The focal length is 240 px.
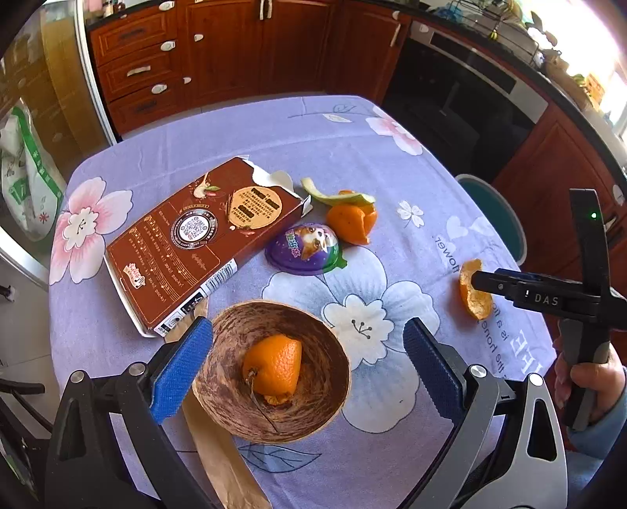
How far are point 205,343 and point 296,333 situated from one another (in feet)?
0.29

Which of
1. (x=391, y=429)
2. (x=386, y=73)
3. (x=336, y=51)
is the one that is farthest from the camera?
(x=336, y=51)

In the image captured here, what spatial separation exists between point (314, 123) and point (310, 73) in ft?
3.80

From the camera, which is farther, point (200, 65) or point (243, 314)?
point (200, 65)

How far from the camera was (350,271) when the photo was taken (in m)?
0.22

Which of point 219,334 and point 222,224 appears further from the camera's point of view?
point 222,224

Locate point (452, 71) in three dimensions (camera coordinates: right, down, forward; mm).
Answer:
(500, -627, 526)

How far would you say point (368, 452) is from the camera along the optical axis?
143mm

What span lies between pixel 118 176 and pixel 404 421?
1.419 ft

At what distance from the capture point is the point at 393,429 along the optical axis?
15.4cm

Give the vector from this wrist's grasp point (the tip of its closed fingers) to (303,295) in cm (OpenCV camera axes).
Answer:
(-0.2, 0.0, 7.3)

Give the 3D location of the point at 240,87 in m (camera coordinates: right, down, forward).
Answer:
(-0.355, -0.906, 1.046)

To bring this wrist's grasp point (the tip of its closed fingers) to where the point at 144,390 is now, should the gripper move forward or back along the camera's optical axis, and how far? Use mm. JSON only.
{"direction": "back", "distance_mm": 73}

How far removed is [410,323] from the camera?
0.10 meters

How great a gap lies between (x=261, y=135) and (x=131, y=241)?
0.23 metres

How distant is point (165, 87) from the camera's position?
0.82 metres

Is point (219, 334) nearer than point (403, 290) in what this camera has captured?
Yes

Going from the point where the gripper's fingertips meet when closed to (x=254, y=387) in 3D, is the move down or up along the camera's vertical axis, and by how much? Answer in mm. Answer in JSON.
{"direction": "down", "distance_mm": 57}

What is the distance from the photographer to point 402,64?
27.29 inches

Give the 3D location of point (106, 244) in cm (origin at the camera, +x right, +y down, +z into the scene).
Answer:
(-21.8, -1.1, 19.7)

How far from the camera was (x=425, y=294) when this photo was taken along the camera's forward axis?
0.22 metres

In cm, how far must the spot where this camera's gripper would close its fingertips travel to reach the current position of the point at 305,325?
4.7

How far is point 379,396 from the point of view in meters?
0.17

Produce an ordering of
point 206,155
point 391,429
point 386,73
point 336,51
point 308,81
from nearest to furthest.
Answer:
point 391,429
point 206,155
point 386,73
point 336,51
point 308,81

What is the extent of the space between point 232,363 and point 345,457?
0.394 ft

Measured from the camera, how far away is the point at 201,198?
211 mm

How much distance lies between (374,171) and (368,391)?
0.26 m
